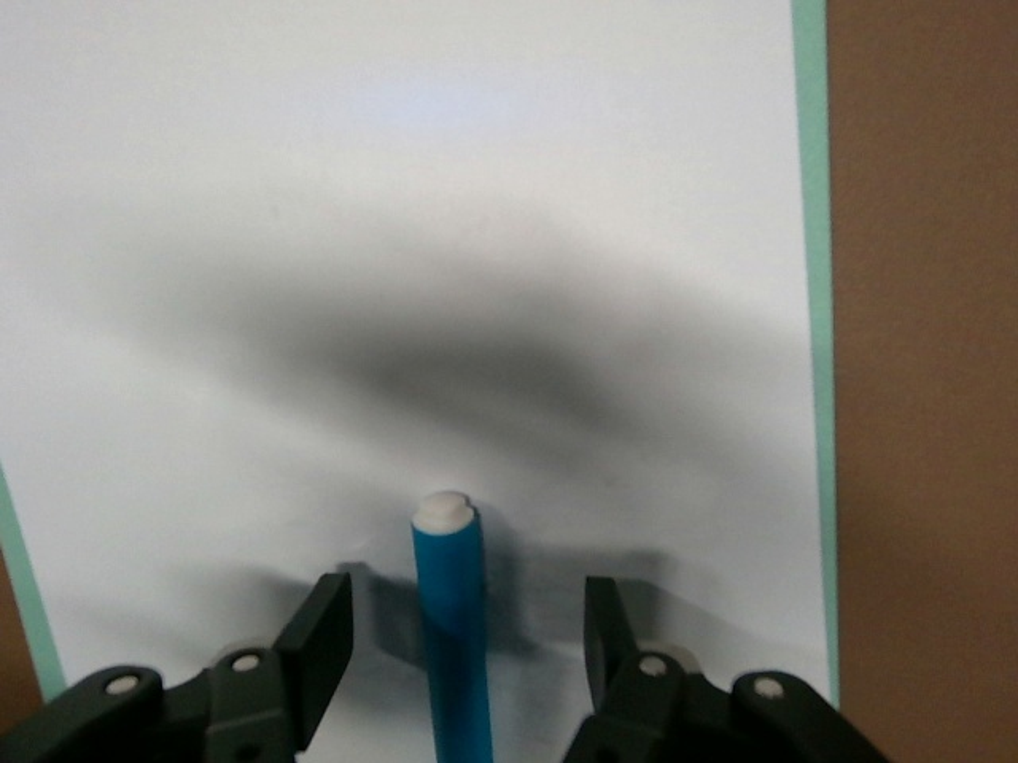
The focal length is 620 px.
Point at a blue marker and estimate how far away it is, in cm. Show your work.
Position in the image: (450, 636)
Edge pixels: (421, 631), (485, 625)
Span in the image = sqrt((485 - 421)^2 + (631 - 625)^2) = 64 px
Real span: about 1.6 cm
Distance from the camera = focal length * real span / span in the image = 620 * 1.6 / 64 = 15.5 cm
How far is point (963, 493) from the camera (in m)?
0.16
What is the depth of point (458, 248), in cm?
14.9
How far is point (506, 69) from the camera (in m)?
0.14
